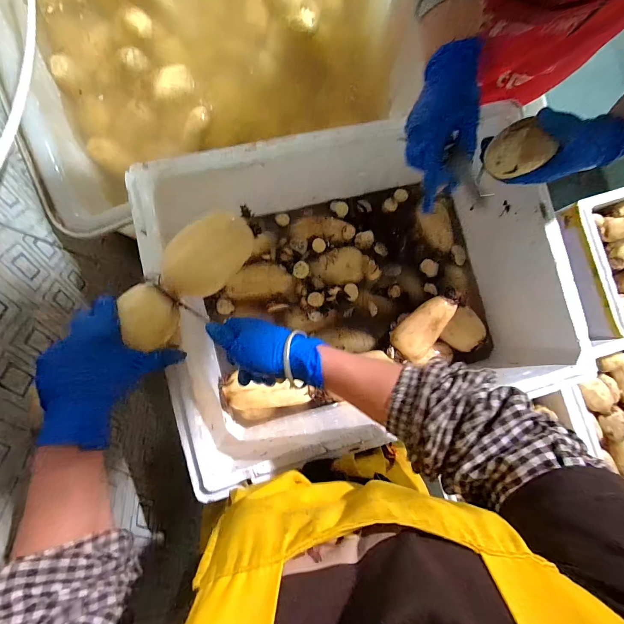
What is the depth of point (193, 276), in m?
0.367
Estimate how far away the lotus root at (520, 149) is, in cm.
39.3
